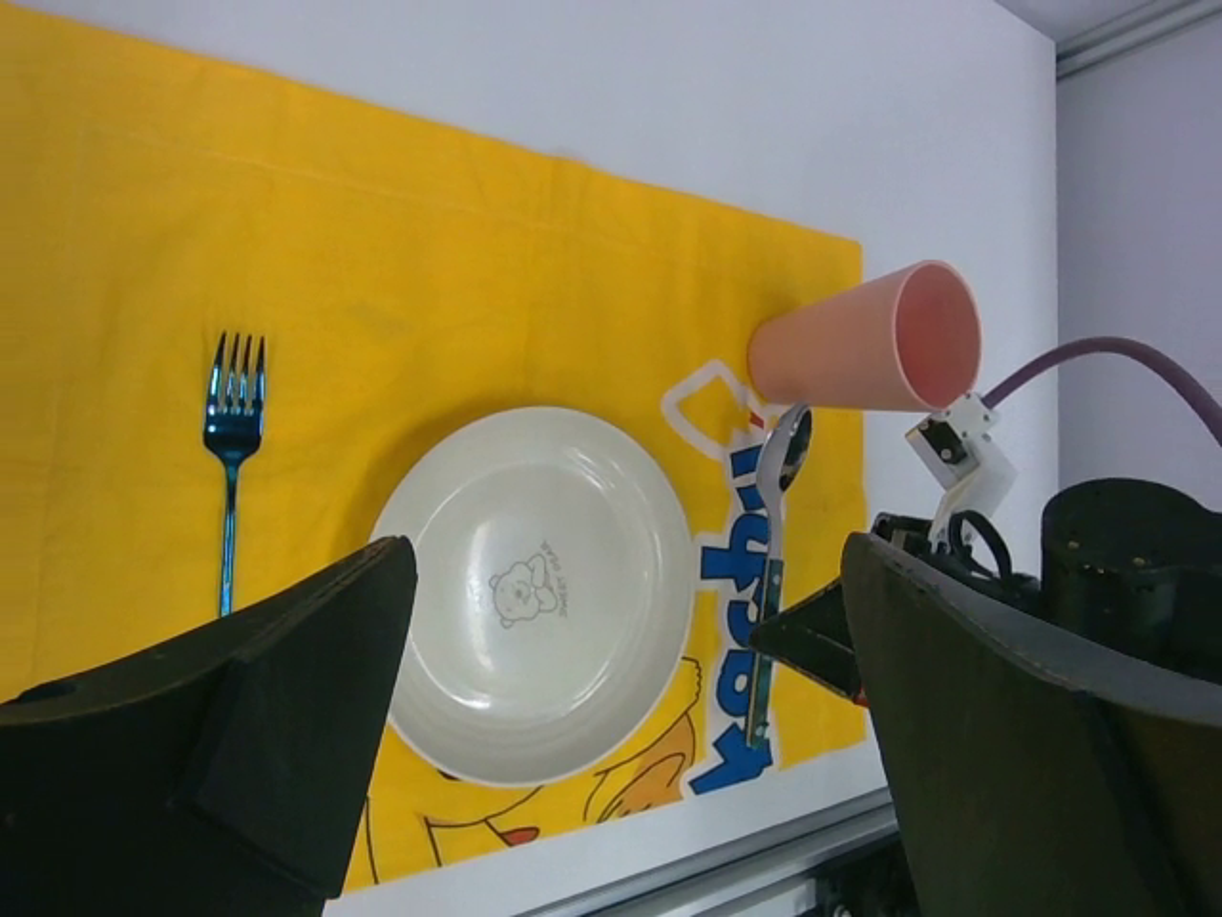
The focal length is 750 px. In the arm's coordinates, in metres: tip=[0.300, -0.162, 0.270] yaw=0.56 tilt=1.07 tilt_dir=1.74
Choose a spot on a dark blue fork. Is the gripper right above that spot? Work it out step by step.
Dark blue fork: pixel (235, 402)
Spot straight below the gripper: (327, 533)
Gap right in the picture ≈ -0.042 m
Gap up in the picture ≈ 0.059 m
Picture right, in the arm's axes = (cos(yaw), sin(yaw)) = (cos(0.56), sin(0.56)) = (0.847, 0.531)
Picture up, in the arm's axes = (-sin(yaw), cos(yaw)) = (-0.531, 0.847)
Move = gap right × picture right + gap up × picture up = -0.042 × (0.847, 0.531) + 0.059 × (-0.531, 0.847) = (-0.067, 0.028) m
New position = tip + move = (0.300, -0.162) + (-0.067, 0.028) = (0.233, -0.134) m
Length of the move = √((-0.067)² + 0.028²) = 0.073 m
Lined up (within 0.02 m)? 0.073 ≥ 0.02, so no
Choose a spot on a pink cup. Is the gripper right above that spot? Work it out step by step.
Pink cup: pixel (892, 342)
Spot straight below the gripper: (327, 533)
Gap right in the picture ≈ 0.260 m
Gap up in the picture ≈ 0.102 m
Picture right, in the arm's axes = (cos(yaw), sin(yaw)) = (cos(0.56), sin(0.56)) = (0.847, 0.531)
Picture up, in the arm's axes = (-sin(yaw), cos(yaw)) = (-0.531, 0.847)
Move = gap right × picture right + gap up × picture up = 0.260 × (0.847, 0.531) + 0.102 × (-0.531, 0.847) = (0.166, 0.224) m
New position = tip + move = (0.300, -0.162) + (0.166, 0.224) = (0.466, 0.062) m
Length of the move = √(0.166² + 0.224²) = 0.279 m
Lined up (within 0.02 m)? 0.279 ≥ 0.02, so no
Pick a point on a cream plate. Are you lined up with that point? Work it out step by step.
Cream plate: pixel (545, 524)
Spot straight below the gripper: (327, 533)
Gap right in the picture ≈ 0.116 m
Gap up in the picture ≈ 0.004 m
Picture right, in the arm's axes = (cos(yaw), sin(yaw)) = (cos(0.56), sin(0.56)) = (0.847, 0.531)
Picture up, in the arm's axes = (-sin(yaw), cos(yaw)) = (-0.531, 0.847)
Move = gap right × picture right + gap up × picture up = 0.116 × (0.847, 0.531) + 0.004 × (-0.531, 0.847) = (0.096, 0.065) m
New position = tip + move = (0.300, -0.162) + (0.096, 0.065) = (0.396, -0.097) m
Length of the move = √(0.096² + 0.065²) = 0.116 m
Lined up (within 0.02 m)? 0.116 ≥ 0.02, so no
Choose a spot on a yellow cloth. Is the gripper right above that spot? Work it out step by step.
Yellow cloth: pixel (434, 276)
Spot straight below the gripper: (327, 533)
Gap right in the picture ≈ 0.048 m
Gap up in the picture ≈ 0.134 m
Picture right, in the arm's axes = (cos(yaw), sin(yaw)) = (cos(0.56), sin(0.56)) = (0.847, 0.531)
Picture up, in the arm's axes = (-sin(yaw), cos(yaw)) = (-0.531, 0.847)
Move = gap right × picture right + gap up × picture up = 0.048 × (0.847, 0.531) + 0.134 × (-0.531, 0.847) = (-0.030, 0.139) m
New position = tip + move = (0.300, -0.162) + (-0.030, 0.139) = (0.270, -0.023) m
Length of the move = √((-0.030)² + 0.139²) = 0.142 m
Lined up (within 0.02 m)? 0.142 ≥ 0.02, so no
